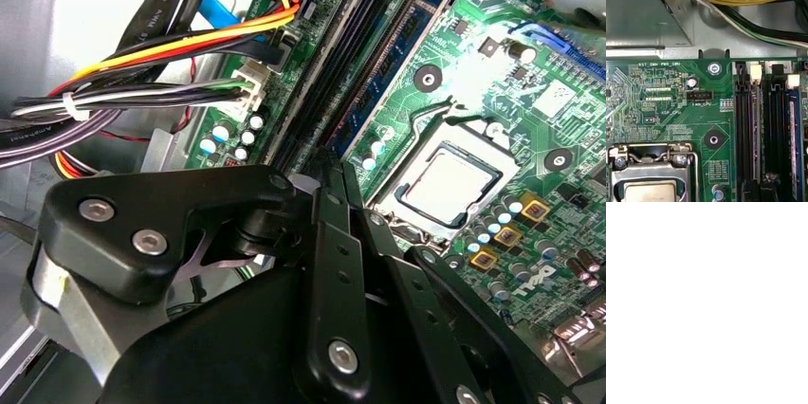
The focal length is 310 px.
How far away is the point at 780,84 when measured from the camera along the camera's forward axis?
0.176 m

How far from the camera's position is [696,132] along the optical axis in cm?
19.3

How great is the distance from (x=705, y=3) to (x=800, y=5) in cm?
6.5

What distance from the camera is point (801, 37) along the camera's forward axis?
0.185 meters

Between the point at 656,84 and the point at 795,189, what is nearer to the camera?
the point at 795,189

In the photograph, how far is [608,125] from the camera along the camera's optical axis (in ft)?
0.638

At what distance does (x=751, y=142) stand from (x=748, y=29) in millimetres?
67

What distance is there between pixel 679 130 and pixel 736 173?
0.140 feet

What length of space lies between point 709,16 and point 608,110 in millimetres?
85

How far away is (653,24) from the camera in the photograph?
0.127 m

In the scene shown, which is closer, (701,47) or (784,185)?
(784,185)

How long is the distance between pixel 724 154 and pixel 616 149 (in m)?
0.064

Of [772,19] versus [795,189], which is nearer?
[795,189]

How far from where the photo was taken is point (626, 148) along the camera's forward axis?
0.192 m

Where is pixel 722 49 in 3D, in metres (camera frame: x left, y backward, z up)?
(-0.010, -0.200, 0.033)

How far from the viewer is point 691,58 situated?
0.199 m

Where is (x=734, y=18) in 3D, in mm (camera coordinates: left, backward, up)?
(-16, -178, 49)

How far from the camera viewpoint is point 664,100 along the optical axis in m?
0.193

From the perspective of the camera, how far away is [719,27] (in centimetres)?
19.9

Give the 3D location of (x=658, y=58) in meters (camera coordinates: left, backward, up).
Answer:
(0.029, -0.195, 0.027)

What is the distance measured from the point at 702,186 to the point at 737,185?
2.2 centimetres
